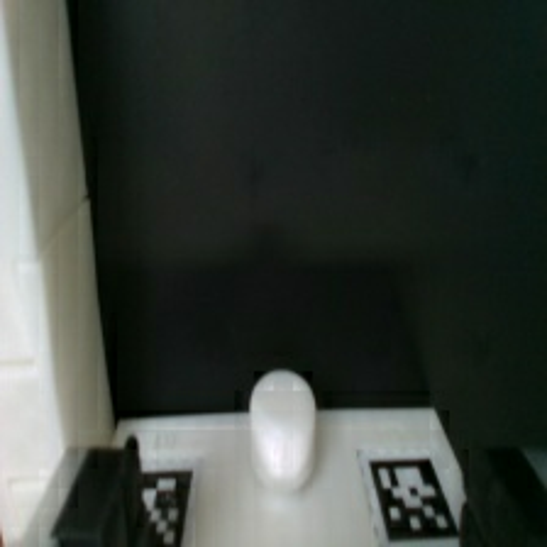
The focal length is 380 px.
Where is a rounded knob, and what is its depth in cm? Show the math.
Location: (284, 428)
Edge pixels: (250, 429), (316, 429)
Span in pixels = 316 - 250 = 66 px
Actual span: about 1.9 cm
Distance = focal length * actual span / span in pixels = 380 * 1.9 / 66 = 10.9 cm
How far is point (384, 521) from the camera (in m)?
0.110
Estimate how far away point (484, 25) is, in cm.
11.5
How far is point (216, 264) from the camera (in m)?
0.127
